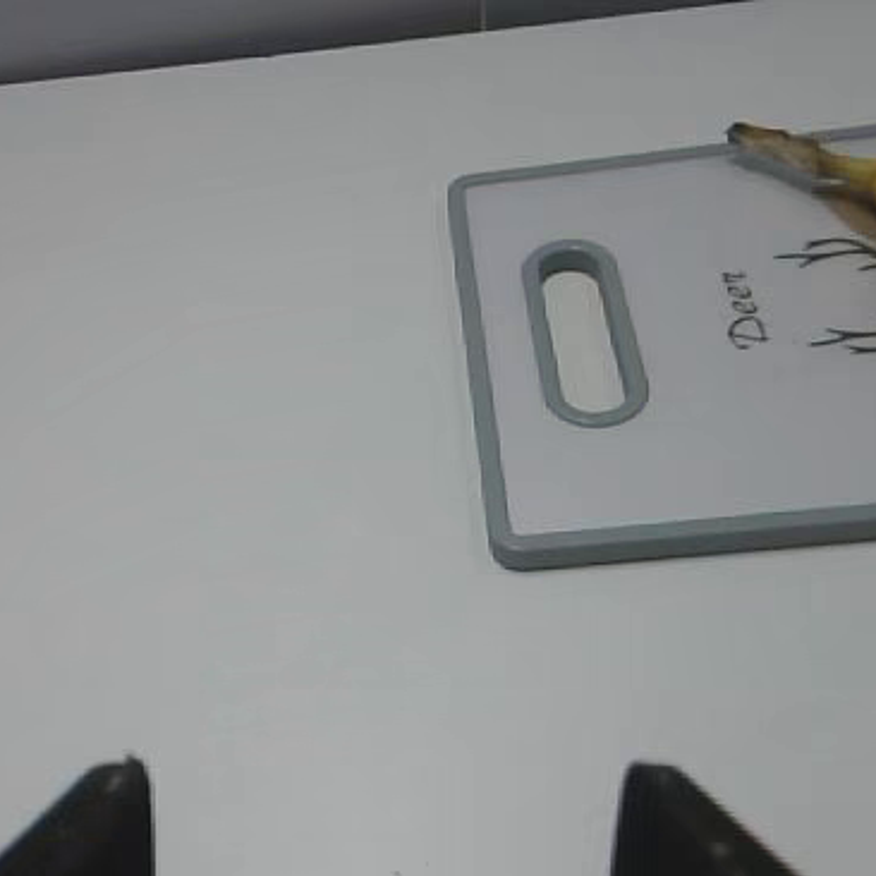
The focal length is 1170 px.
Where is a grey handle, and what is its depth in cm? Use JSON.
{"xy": [582, 257], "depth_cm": 50.4}
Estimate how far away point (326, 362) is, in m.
0.491
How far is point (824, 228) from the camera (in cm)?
49.6
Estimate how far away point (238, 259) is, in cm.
54.2
